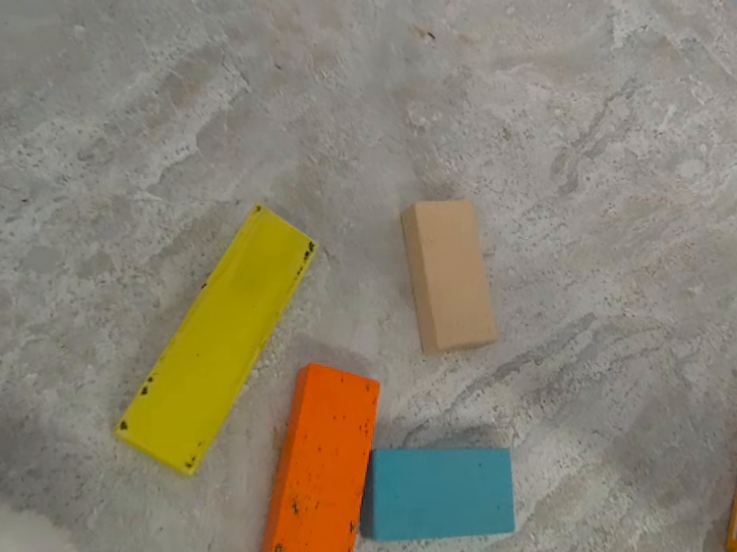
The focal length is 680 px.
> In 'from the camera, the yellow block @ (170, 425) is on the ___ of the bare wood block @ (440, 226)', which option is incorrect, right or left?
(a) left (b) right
(b)
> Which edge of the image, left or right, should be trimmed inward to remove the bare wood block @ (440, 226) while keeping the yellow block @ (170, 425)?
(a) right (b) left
(a)
